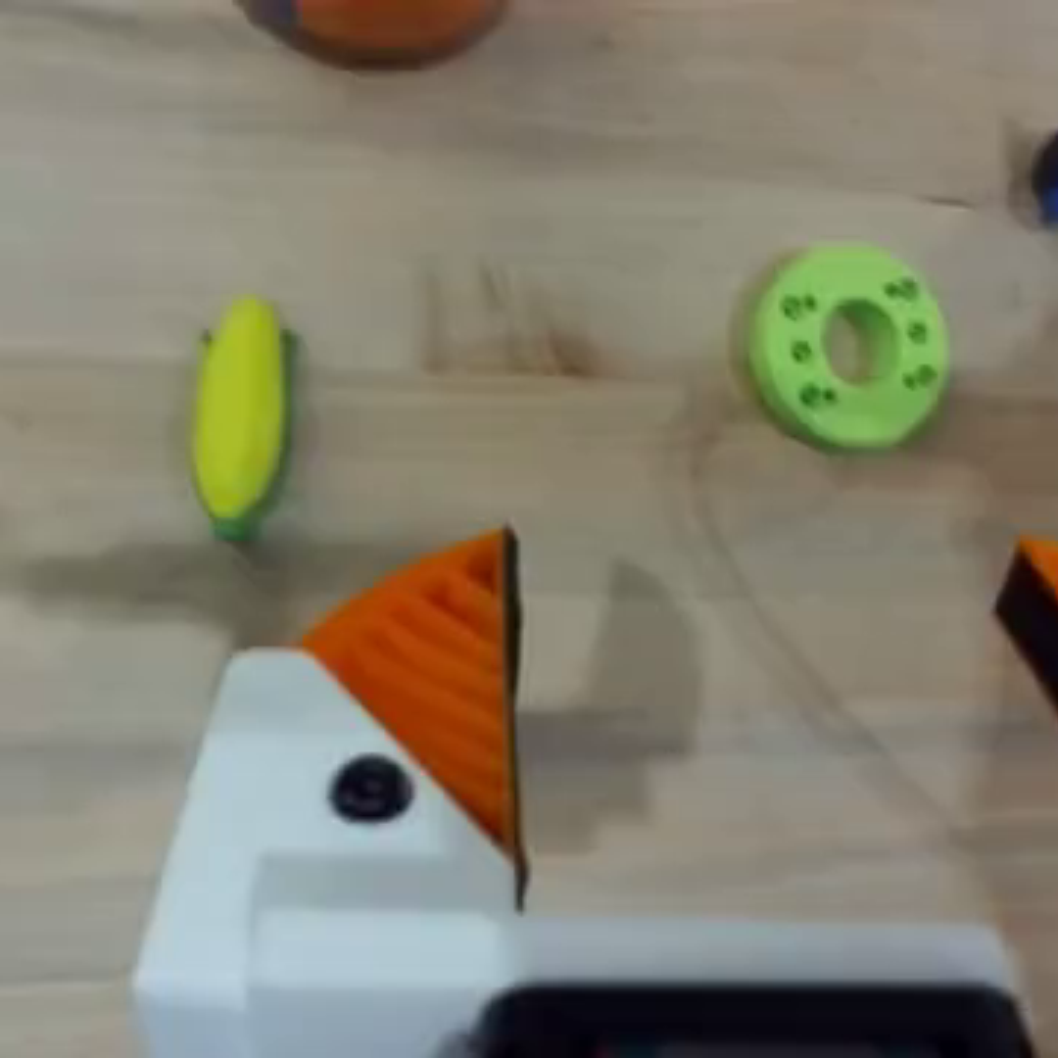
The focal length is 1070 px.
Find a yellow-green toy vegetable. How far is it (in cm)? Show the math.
Location: (242, 415)
Endpoints: (236, 539), (247, 299)
Apparent span = sqrt((247 - 236)^2 + (539 - 299)^2) = 240 px
True span: about 9.1 cm
Distance from the camera = focal length * true span / apparent span = 1070 * 9.1 / 240 = 40.6 cm
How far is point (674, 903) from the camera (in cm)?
44.6
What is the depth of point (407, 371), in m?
0.437
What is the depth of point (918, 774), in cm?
47.6
